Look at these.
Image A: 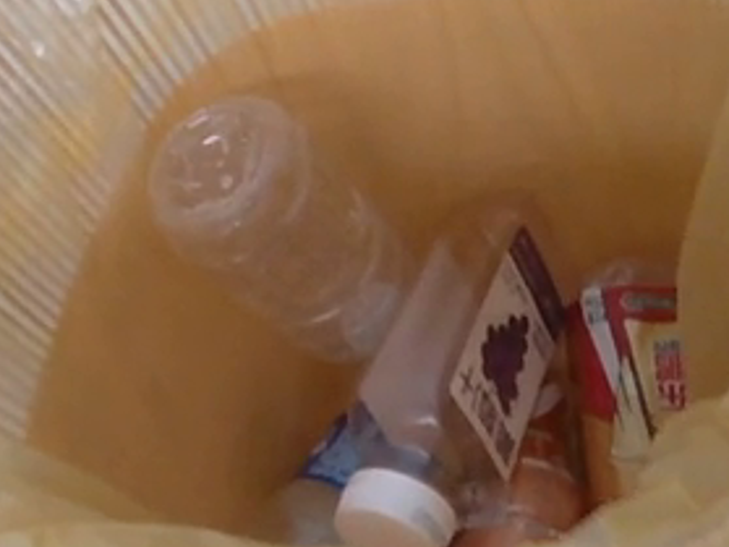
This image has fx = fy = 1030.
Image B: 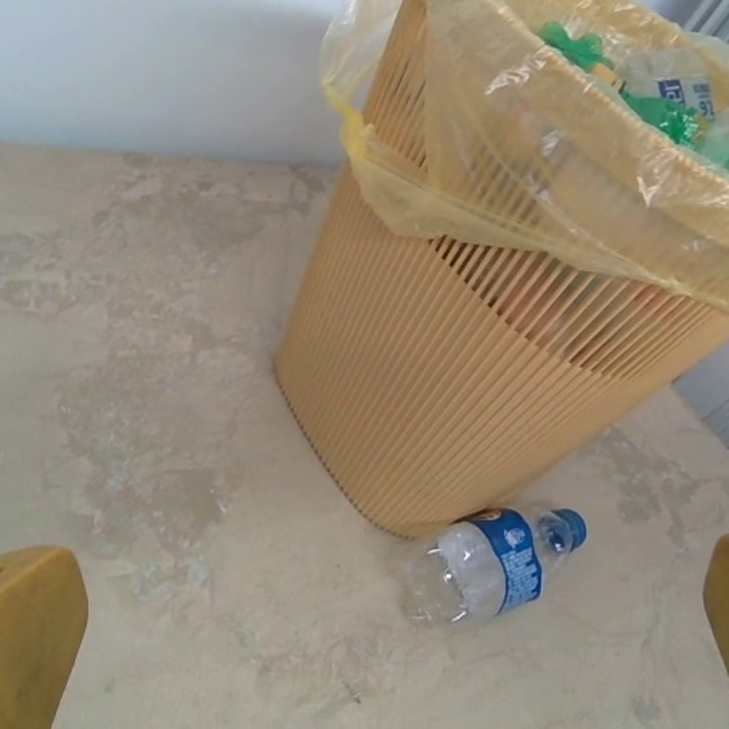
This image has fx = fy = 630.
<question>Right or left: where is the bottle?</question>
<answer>Right</answer>
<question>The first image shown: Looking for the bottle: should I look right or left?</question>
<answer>Left</answer>
